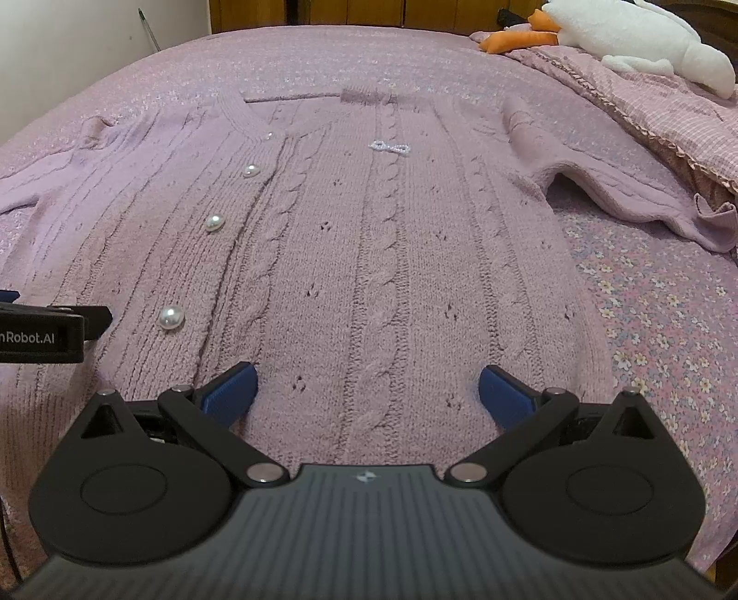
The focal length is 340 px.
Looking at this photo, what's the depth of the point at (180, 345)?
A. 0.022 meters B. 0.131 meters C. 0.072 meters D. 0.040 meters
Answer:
B. 0.131 meters
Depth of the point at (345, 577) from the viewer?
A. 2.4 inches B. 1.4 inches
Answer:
B. 1.4 inches
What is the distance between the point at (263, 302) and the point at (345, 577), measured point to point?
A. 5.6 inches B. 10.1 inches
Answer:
A. 5.6 inches
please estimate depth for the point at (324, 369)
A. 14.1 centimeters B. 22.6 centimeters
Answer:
A. 14.1 centimeters
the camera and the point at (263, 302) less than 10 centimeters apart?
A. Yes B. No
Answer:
B. No
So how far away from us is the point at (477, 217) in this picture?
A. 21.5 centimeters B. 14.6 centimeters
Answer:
A. 21.5 centimeters
